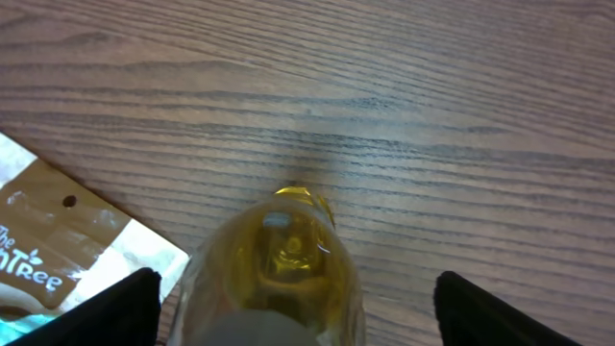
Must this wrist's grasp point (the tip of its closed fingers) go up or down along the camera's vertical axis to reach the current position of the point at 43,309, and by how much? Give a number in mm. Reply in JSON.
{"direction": "down", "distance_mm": 41}

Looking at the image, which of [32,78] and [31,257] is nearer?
[31,257]

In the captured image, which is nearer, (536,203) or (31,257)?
(31,257)

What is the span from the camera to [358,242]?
0.192m

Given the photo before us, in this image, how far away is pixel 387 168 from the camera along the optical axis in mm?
192

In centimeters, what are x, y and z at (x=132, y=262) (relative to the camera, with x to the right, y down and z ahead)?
(-10.2, 5.4, 18.3)

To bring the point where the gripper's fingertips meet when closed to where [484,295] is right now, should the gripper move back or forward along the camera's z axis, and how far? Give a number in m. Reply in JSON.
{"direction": "back", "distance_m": 0.020}

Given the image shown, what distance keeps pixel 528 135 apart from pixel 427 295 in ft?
0.383

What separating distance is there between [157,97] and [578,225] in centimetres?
27.3

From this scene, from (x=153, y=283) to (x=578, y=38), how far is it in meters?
0.262

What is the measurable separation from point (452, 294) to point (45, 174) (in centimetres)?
22.4

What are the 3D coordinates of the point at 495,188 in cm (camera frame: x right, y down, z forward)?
(11.7, 1.1, 19.0)

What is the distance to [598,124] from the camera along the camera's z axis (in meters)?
0.189

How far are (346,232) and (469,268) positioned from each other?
0.258ft

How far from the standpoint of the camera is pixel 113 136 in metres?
0.198

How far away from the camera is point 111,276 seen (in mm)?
178

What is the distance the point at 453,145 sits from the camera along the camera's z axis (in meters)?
0.191

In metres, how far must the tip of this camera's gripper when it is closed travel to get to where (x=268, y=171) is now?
0.108

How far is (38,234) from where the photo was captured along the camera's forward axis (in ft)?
0.568

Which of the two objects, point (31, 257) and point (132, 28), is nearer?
point (31, 257)

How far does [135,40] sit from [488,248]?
258 mm

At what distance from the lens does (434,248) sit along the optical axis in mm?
190

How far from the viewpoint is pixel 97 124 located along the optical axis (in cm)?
19.9

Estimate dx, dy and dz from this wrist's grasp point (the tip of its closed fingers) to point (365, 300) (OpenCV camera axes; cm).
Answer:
(3.8, 4.4, 9.6)

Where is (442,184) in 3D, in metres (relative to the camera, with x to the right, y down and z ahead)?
(0.085, 0.008, 0.191)
